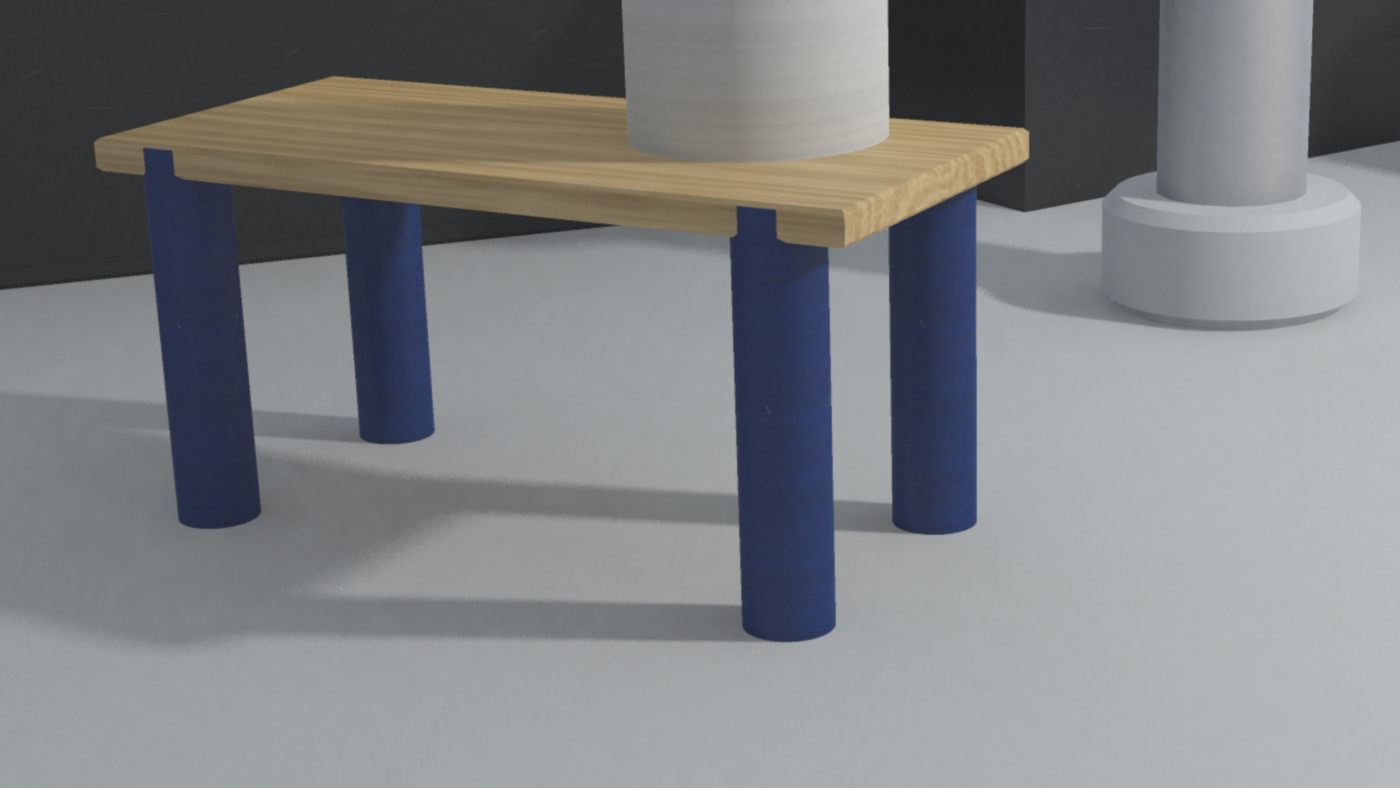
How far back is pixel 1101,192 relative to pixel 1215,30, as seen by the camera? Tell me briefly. Depth difference is 18.6 cm.
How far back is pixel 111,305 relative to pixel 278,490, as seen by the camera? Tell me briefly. Depth difference is 18.6 cm.
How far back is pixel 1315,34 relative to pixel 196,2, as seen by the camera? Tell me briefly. Depth difference is 13.9 cm.
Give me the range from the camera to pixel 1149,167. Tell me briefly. 93.8 cm from the camera.
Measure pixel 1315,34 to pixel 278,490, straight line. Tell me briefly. Close to 50.2 cm.
